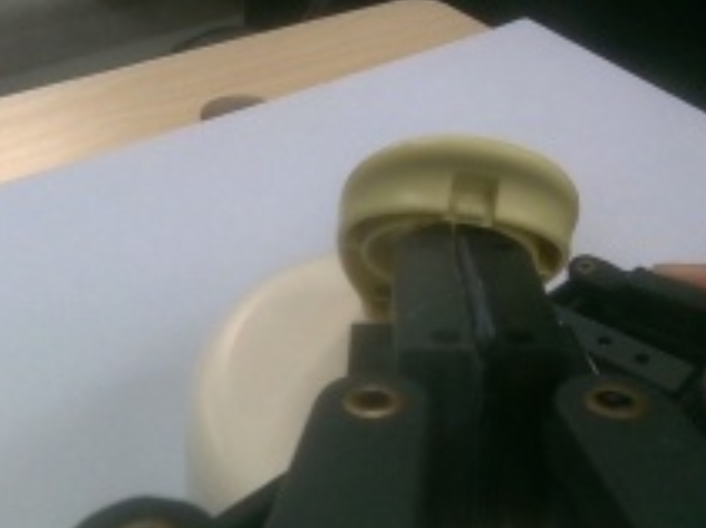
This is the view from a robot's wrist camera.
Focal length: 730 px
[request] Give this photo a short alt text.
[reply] A black robotic gripper at a pale yellow round cap above a white surface.
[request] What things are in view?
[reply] A black gripper, a yellowish round cap, a cream rounded object, a white sheet and a wooden surface are in view.
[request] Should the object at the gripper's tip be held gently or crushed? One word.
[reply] Gently
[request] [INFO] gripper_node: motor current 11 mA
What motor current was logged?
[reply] The logged motor current was 11 mA.
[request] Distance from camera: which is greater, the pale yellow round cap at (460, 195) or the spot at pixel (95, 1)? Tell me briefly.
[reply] The spot at pixel (95, 1), by depth.
